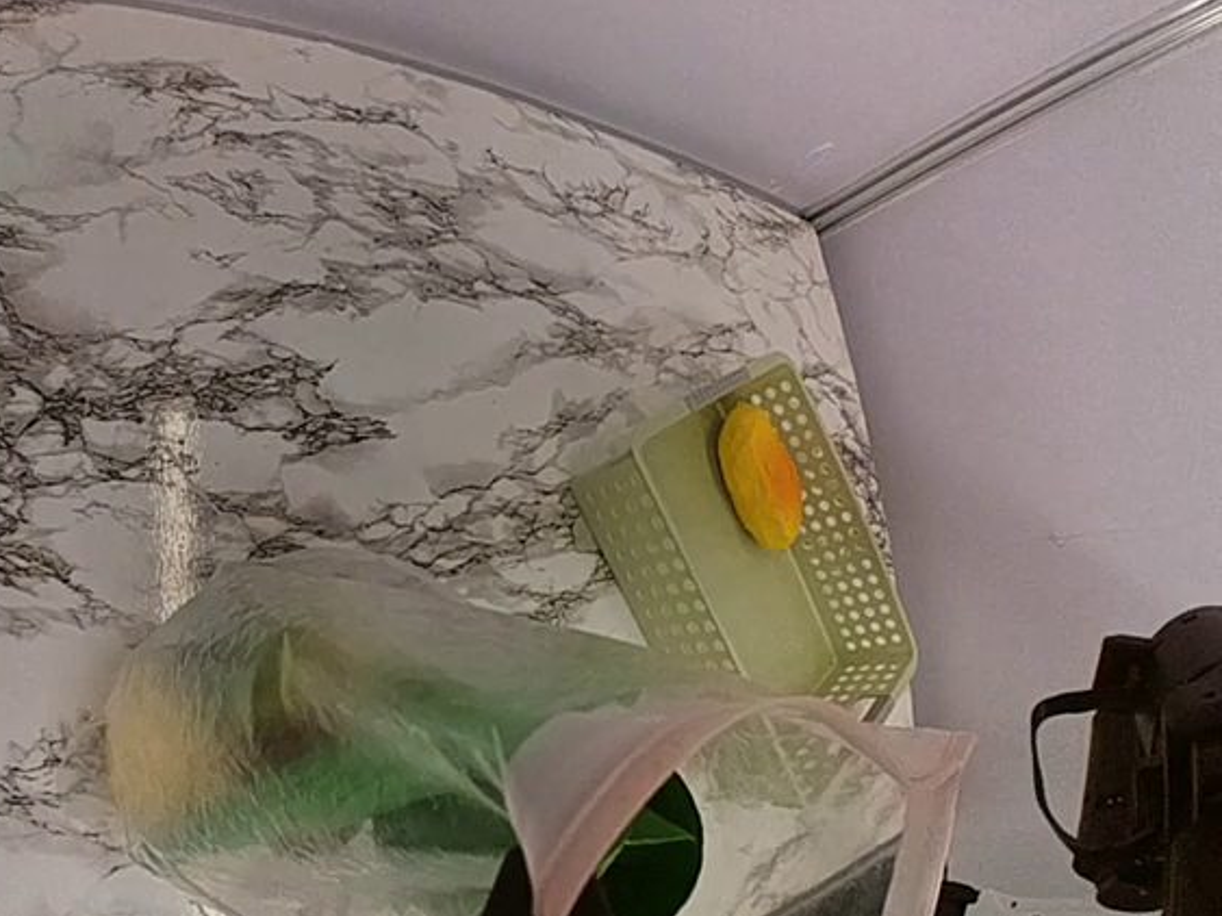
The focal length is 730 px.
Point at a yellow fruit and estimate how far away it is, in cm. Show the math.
Location: (756, 463)
Edge pixels: (734, 409), (789, 546)
Apparent span = √((789 - 734)² + (546 - 409)²) = 148 px
True span ≈ 11.9 cm
Distance = focal length × true span / apparent span = 730 × 11.9 / 148 = 58.7 cm
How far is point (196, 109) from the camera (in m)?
0.41
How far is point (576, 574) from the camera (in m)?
0.49
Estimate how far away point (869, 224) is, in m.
0.79
